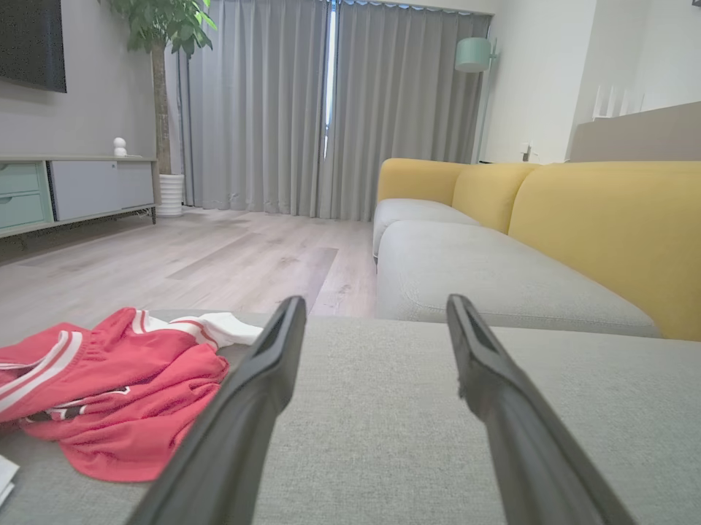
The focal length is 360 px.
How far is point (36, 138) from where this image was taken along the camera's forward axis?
2.173 m

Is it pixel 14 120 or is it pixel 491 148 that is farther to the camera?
pixel 491 148

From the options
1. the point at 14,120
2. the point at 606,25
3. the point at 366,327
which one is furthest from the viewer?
the point at 14,120

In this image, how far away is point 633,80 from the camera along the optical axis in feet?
5.437

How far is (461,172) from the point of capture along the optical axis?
2.738m

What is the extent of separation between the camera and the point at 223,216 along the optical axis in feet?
11.255

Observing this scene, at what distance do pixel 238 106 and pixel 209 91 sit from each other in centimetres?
30.0

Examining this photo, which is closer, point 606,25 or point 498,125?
point 606,25

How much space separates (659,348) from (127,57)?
3.673 meters

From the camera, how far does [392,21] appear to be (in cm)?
337.4

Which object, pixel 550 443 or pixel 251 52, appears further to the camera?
pixel 251 52

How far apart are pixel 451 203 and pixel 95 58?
9.014 ft

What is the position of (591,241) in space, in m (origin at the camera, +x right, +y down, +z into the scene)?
(0.717, -0.063, 1.010)

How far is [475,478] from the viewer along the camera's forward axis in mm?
237

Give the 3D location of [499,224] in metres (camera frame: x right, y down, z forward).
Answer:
(0.752, -0.193, 1.758)

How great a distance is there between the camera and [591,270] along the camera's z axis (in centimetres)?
99.2

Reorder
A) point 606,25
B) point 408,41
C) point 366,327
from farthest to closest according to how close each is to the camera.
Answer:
point 408,41 > point 606,25 > point 366,327

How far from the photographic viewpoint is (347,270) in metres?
2.028

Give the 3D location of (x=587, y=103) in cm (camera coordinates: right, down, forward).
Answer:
(117.4, -79.4, 170.1)

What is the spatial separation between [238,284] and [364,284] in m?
0.602

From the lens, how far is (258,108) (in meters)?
3.617

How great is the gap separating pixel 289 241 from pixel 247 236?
315 mm

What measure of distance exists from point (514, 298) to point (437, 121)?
3.250 m
